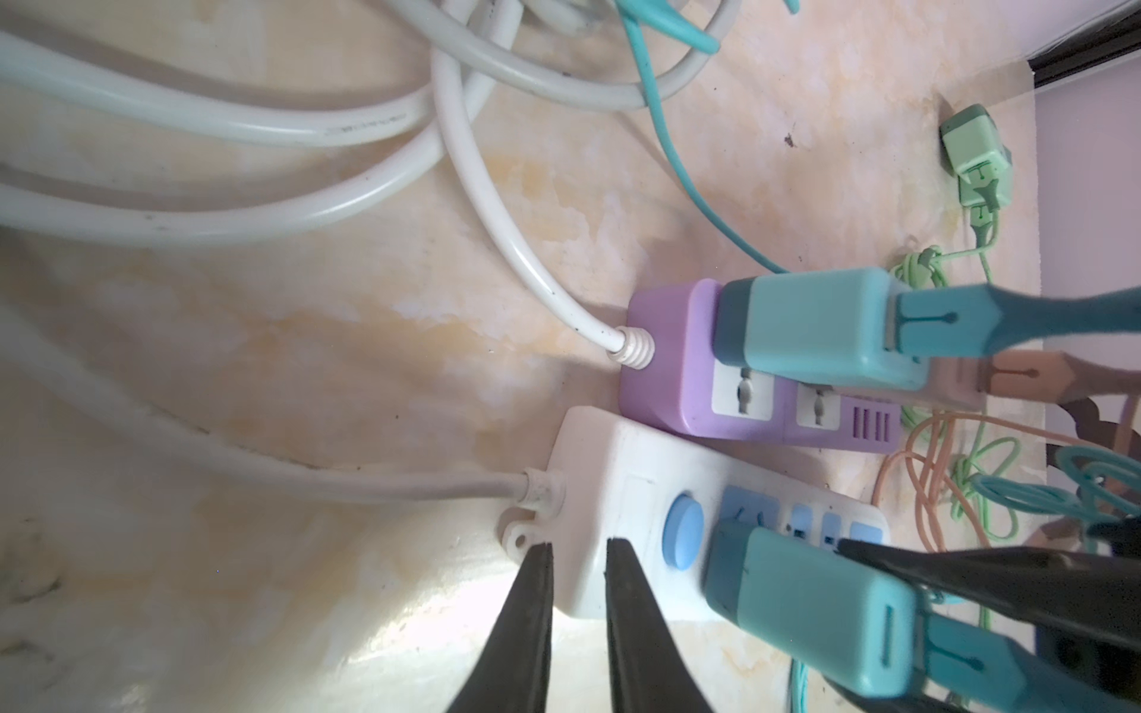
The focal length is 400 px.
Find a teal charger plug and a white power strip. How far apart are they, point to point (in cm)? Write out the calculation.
Teal charger plug: pixel (826, 607), depth ≈ 9.9 cm
White power strip: pixel (627, 469), depth ≈ 11.3 cm
Offset across the image ≈ 5.5 cm
Depth offset = 11.3 − 9.9 = 1.4 cm
Straight-line distance = √(offset across the image² + depth offset²) = √(5.5² + 1.4²) = 5.7 cm
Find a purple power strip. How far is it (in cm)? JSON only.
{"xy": [667, 392], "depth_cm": 12.9}
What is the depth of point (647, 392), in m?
0.136
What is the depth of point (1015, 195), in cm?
46.8
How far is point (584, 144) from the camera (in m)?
0.143
